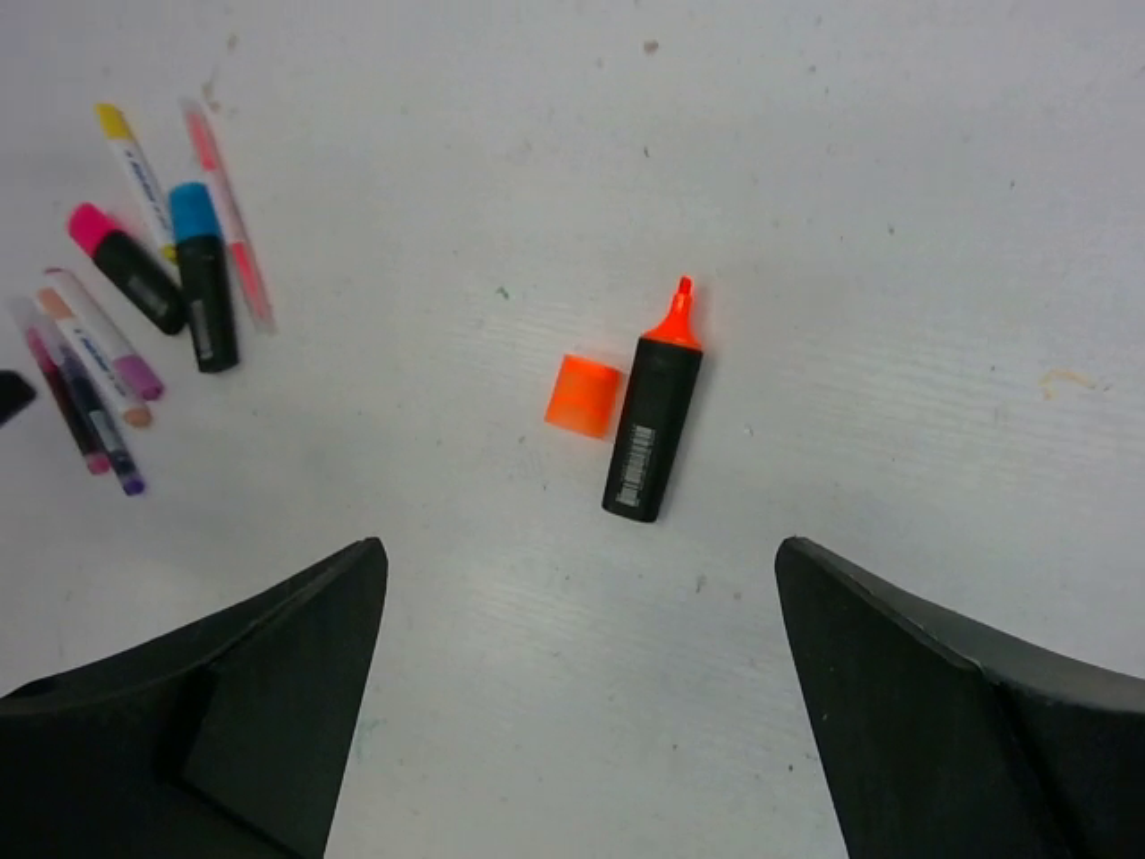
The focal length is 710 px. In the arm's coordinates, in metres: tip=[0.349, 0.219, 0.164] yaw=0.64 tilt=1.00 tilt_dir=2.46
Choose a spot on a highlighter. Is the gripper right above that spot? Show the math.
Highlighter: at (670, 353)
Going straight down, the gripper lands at: (719, 510)
Offset right in the picture ≈ -0.015 m
Offset up in the picture ≈ 0.062 m
Picture right, in the arm's axes = (cos(yaw), sin(yaw)) = (cos(0.64), sin(0.64)) = (0.802, 0.597)
Picture up, in the arm's axes = (-sin(yaw), cos(yaw)) = (-0.597, 0.802)
Move = offset right × picture right + offset up × picture up = -0.015 × (0.802, 0.597) + 0.062 × (-0.597, 0.802) = (-0.049, 0.041) m
Target = tip + move = (0.349, 0.219) + (-0.049, 0.041) = (0.300, 0.260) m
Length of the move = √((-0.049)² + 0.041²) = 0.064 m
Lined up (within 0.02 m)? 0.064 ≥ 0.02, so no
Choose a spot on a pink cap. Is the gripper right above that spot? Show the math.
Pink cap: at (90, 224)
Going straight down, the gripper lands at: (719, 510)
Offset right in the picture ≈ -0.364 m
Offset up in the picture ≈ 0.166 m
Picture right, in the arm's axes = (cos(yaw), sin(yaw)) = (cos(0.64), sin(0.64)) = (0.802, 0.597)
Picture up, in the arm's axes = (-sin(yaw), cos(yaw)) = (-0.597, 0.802)
Move = offset right × picture right + offset up × picture up = -0.364 × (0.802, 0.597) + 0.166 × (-0.597, 0.802) = (-0.391, -0.084) m
Target = tip + move = (0.349, 0.219) + (-0.391, -0.084) = (-0.042, 0.135) m
Length of the move = √((-0.391)² + (-0.084)²) = 0.400 m
Lined up (within 0.02 m)? 0.400 ≥ 0.02, so no
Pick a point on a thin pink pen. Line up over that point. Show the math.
Thin pink pen: at (204, 144)
Going straight down, the gripper lands at: (719, 510)
Offset right in the picture ≈ -0.292 m
Offset up in the picture ≈ 0.209 m
Picture right, in the arm's axes = (cos(yaw), sin(yaw)) = (cos(0.64), sin(0.64)) = (0.802, 0.597)
Picture up, in the arm's axes = (-sin(yaw), cos(yaw)) = (-0.597, 0.802)
Move = offset right × picture right + offset up × picture up = -0.292 × (0.802, 0.597) + 0.209 × (-0.597, 0.802) = (-0.359, -0.007) m
Target = tip + move = (0.349, 0.219) + (-0.359, -0.007) = (-0.010, 0.212) m
Length of the move = √((-0.359)² + (-0.007)²) = 0.359 m
Lined up already (within 0.02 m)? 0.359 ≥ 0.02, so no
